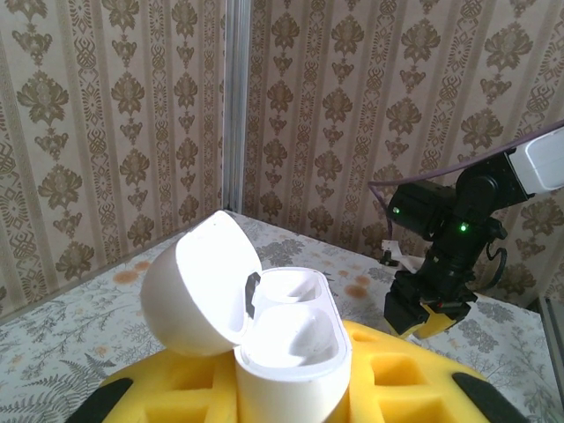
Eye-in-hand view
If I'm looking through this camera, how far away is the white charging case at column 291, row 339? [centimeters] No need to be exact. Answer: Depth: 7 centimeters.
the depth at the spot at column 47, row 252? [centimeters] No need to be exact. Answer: About 55 centimeters from the camera.
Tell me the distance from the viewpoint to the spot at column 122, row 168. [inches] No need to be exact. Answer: 25 inches.
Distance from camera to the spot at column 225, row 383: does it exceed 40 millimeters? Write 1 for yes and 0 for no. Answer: 1
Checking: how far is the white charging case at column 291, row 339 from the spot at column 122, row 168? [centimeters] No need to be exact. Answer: About 64 centimeters, straight-line.
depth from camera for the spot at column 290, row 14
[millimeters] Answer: Close to 717 millimeters.
